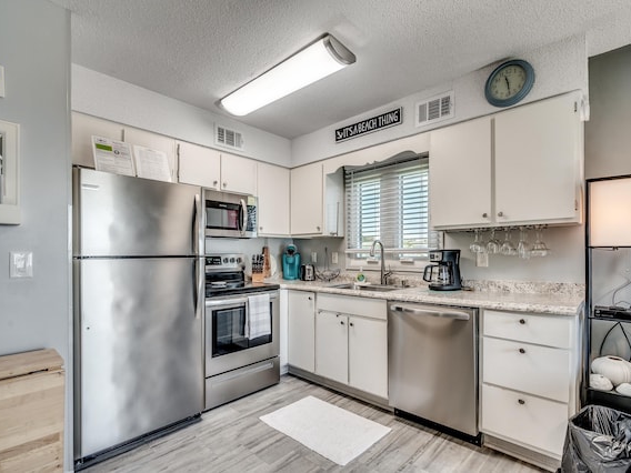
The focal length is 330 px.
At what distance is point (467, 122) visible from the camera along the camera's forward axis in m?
2.42

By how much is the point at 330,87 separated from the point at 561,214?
6.18 ft

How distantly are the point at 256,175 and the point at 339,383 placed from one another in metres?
2.21

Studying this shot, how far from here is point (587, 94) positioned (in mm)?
2025

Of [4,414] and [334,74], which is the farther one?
[334,74]

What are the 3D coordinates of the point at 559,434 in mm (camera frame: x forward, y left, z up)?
(1755, -1334, -1083)

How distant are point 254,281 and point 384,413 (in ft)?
5.74

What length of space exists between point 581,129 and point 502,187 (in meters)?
0.55

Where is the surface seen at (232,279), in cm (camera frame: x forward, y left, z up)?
(310, 76, -40)

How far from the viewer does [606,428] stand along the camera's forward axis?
1656mm

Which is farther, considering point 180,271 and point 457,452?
point 180,271

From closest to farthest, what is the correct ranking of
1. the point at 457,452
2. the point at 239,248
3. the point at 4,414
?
the point at 4,414, the point at 457,452, the point at 239,248

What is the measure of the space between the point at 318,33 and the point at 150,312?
6.83ft

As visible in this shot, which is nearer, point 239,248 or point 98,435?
point 98,435

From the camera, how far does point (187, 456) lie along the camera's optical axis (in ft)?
6.70

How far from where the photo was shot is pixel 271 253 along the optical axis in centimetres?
388

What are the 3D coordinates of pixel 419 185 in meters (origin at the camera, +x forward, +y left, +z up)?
(3.10, -0.99, 0.48)

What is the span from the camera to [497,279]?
254cm

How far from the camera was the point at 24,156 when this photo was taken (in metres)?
1.68

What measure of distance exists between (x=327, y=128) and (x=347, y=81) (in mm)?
971

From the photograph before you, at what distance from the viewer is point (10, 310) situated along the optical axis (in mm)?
1630

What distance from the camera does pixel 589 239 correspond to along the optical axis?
6.13ft

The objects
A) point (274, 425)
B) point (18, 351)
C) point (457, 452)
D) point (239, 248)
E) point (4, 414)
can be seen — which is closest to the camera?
point (4, 414)
